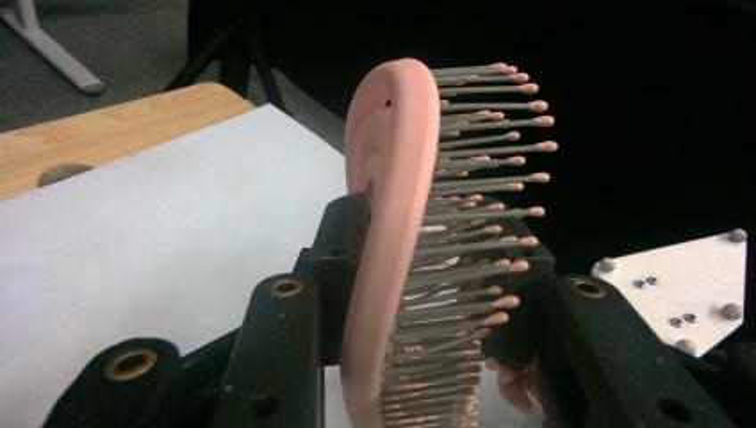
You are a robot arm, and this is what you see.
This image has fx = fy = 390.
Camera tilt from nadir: 49°
